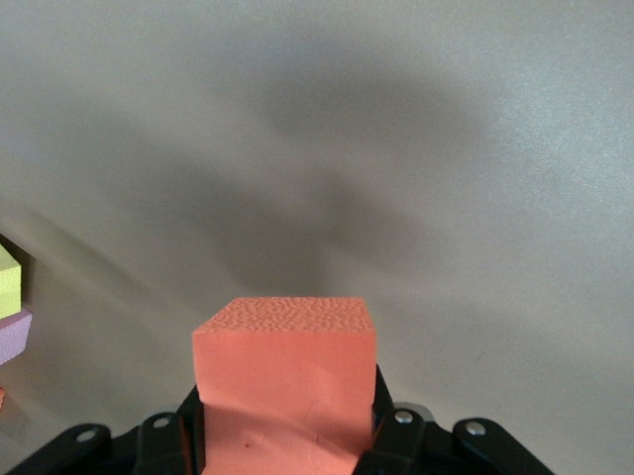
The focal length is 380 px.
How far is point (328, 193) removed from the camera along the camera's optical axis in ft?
0.817

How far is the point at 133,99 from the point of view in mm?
271

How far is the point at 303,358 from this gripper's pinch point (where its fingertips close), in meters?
0.050

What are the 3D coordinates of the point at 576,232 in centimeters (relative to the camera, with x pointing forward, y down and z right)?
(21.2, -0.4, 14.3)

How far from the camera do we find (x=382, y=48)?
0.213m

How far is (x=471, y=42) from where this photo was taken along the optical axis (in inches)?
7.84

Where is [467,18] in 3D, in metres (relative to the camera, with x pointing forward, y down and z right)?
(0.196, -0.114, 0.076)

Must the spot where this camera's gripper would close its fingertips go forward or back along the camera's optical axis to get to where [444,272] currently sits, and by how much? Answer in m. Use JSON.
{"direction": "forward", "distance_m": 0.078}

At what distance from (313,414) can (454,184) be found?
0.158 m

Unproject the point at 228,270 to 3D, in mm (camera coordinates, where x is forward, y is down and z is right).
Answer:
(292, 24, -69)

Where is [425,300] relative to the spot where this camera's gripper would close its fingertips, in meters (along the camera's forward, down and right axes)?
(0.088, -0.019, 0.081)

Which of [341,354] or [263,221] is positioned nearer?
[341,354]

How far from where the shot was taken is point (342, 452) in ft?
0.396

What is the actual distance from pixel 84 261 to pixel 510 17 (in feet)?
1.189

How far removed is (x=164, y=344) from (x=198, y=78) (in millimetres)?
226

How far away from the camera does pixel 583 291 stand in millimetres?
220

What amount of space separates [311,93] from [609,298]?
0.692 ft

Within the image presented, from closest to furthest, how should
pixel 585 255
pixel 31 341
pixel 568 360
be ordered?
pixel 585 255, pixel 568 360, pixel 31 341

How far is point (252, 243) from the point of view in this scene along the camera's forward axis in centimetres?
27.9

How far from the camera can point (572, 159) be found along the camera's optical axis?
0.202 meters

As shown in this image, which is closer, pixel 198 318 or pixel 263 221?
pixel 263 221

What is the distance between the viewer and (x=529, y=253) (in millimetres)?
223

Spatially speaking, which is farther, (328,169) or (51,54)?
(51,54)

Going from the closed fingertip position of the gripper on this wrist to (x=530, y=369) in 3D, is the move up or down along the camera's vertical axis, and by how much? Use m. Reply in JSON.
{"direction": "down", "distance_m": 0.024}

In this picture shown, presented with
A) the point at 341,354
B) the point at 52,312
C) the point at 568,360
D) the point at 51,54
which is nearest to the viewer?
the point at 341,354

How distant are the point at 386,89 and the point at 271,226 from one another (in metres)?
0.116

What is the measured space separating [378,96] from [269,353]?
16.4 centimetres
